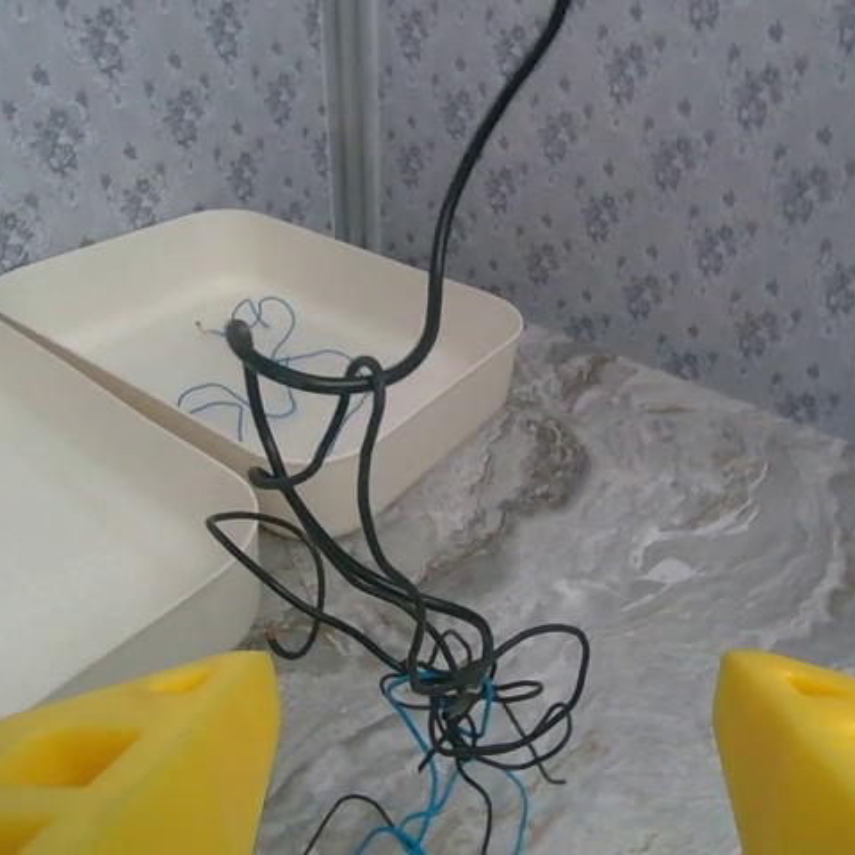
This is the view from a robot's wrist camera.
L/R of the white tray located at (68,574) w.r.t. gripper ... Left
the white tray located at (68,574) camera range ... 16 in
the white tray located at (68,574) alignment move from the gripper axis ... Left: 10 in and down: 7 in
